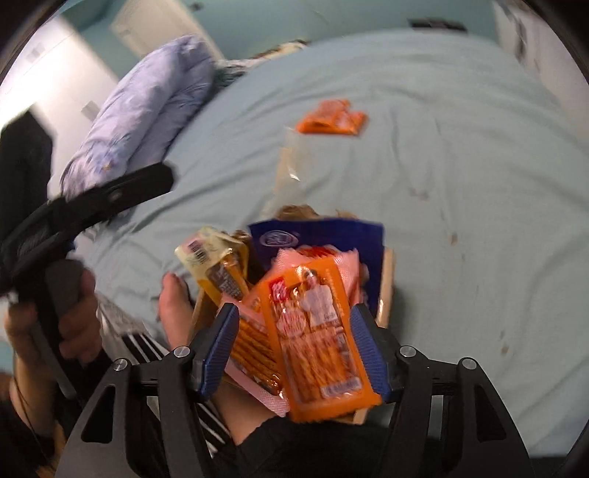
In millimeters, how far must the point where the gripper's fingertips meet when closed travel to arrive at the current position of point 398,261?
137

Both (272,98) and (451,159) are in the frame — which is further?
(272,98)

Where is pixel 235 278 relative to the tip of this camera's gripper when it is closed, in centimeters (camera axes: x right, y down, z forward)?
(-4.5, -1.5, 4.3)

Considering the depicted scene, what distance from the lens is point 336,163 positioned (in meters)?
0.31

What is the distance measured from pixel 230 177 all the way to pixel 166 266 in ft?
0.67

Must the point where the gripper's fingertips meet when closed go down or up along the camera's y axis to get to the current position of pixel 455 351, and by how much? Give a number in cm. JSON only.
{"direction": "down", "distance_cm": 5.4}

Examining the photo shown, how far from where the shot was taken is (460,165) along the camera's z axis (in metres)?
0.23

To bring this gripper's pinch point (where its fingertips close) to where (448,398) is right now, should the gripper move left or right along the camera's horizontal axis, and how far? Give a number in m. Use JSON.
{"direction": "right", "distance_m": 0.059}

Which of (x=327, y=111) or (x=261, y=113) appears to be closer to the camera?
(x=327, y=111)

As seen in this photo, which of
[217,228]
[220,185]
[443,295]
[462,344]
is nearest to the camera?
[462,344]

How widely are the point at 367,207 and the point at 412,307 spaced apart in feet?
0.41

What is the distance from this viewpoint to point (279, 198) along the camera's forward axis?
328 millimetres

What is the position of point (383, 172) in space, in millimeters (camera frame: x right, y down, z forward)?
(117, -100, 272)

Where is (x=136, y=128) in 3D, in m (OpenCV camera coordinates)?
(-0.546, -0.423, 0.579)

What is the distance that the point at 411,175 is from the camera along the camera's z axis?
253 mm

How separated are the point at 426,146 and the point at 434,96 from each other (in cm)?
16.2

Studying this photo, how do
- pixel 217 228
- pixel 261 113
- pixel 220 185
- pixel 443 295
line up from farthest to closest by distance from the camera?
pixel 261 113, pixel 220 185, pixel 217 228, pixel 443 295

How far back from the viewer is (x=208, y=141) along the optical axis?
56.7 centimetres

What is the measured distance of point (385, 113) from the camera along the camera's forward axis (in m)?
0.33

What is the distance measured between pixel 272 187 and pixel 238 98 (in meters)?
0.58

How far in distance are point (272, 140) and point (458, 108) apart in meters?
0.36

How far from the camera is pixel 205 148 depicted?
0.55 metres

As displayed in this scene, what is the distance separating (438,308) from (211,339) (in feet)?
0.63

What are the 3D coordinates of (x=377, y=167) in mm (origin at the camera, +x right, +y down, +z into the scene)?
(113, -110, 280)

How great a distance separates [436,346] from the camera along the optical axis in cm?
16.2

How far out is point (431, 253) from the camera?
203 mm

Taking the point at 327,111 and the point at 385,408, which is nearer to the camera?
the point at 385,408
